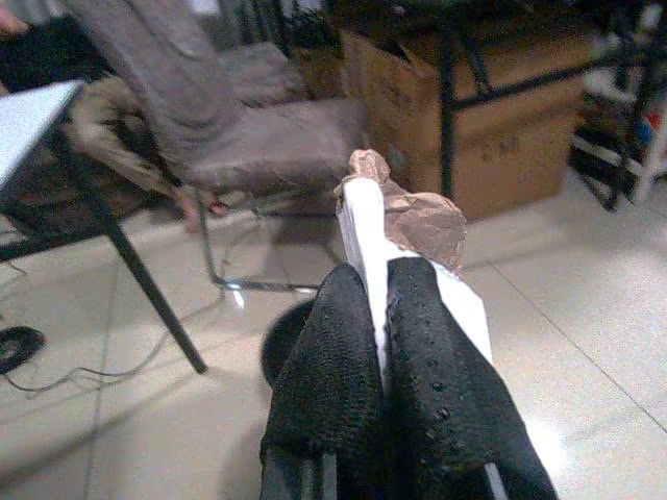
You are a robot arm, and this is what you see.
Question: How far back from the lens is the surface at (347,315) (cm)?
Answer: 6.9 centimeters.

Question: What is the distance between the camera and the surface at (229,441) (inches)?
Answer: 36.0 inches.

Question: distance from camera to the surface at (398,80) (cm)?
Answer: 115.0 centimeters.

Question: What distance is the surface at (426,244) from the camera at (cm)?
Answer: 13.5 centimeters.

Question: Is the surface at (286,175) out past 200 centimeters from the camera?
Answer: Nope.

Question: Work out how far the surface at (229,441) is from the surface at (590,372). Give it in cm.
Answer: 78.4 centimeters.

